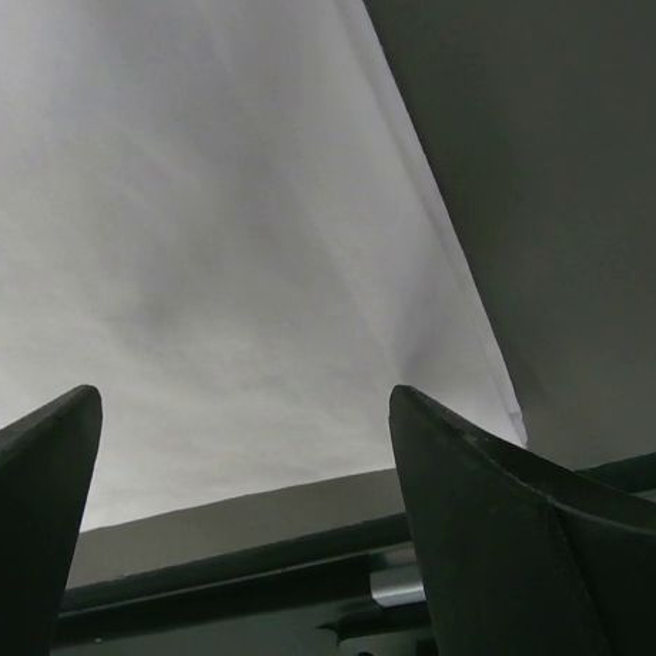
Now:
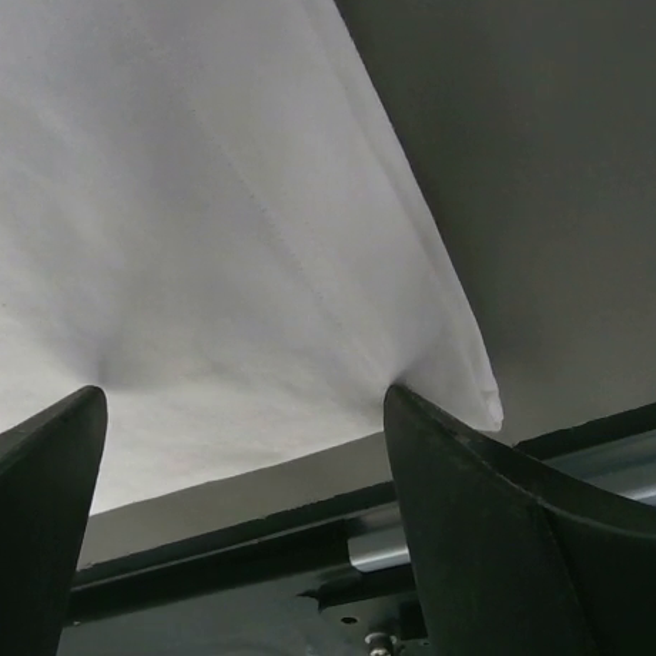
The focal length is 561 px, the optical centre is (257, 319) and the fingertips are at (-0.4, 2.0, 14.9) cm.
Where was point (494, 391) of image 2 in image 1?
[517, 413]
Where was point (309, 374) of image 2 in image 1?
[349, 395]
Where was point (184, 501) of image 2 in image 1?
[224, 513]
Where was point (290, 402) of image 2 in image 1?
[329, 420]
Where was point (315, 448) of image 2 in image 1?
[348, 471]
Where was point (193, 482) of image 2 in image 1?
[233, 493]
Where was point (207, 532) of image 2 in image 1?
[240, 550]
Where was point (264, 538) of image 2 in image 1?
[290, 568]
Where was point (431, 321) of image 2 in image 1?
[456, 340]
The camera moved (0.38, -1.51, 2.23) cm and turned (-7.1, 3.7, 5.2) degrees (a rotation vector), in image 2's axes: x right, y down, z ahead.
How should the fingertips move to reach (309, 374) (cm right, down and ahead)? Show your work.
In image 1: (349, 395)
Lens distortion: small
With the camera's turn undone = (349, 395) rotated by (7.1, -3.7, -5.2) degrees = (315, 318)
Shift in y = 318 - 374 = -56 px
Pixels from centre = 318 - 319 = -1 px
Depth = (focal length × move down - pixels from centre × move ahead) / shift = (561 × (-1.51) - (-1) × 2.23) / (-56) = (-847.11 - (-2.23)) / (-56) = -844.88 / (-56) = 15.1 cm
Right of the camera = (x - centre x) × depth / focal length = (309 - 257) × 15.1 / 561 = 1.4 cm
Down from the camera = (y - centre y) × depth / focal length = (374 - 319) × 15.1 / 561 = 1.5 cm
Offset = (right, down, depth) - fingertips = (1.4, 1.5, 15.1) - (-0.4, 2.0, 14.9) = (1.8, -0.5, 0.2) cm
If I closed now, would that point be between the fingertips? maybe
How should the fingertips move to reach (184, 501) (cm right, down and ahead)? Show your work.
In image 1: (224, 513)
Lens distortion: small
With the camera's turn undone = (224, 513) rotated by (7.1, -3.7, -5.2) degrees = (203, 443)
Shift in y = 443 - 501 = -58 px
Pixels from centre = 443 - 319 = 124 px
Depth = (focal length × move down - pixels from centre × move ahead) / shift = (561 × (-1.51) - 124 × 2.23) / (-58) = (-847.11 - 276.52) / (-58) = -1123.63 / (-58) = 19.4 cm
Right of the camera = (x - centre x) × depth / focal length = (184 - 257) × 19.4 / 561 = -2.5 cm
Down from the camera = (y - centre y) × depth / focal length = (501 - 319) × 19.4 / 561 = 6.3 cm
Offset = (right, down, depth) - fingertips = (-2.5, 6.3, 19.4) - (-0.4, 2.0, 14.9) = (-2.1, 4.3, 4.5) cm
If I closed now, would that point be between the fingertips? no
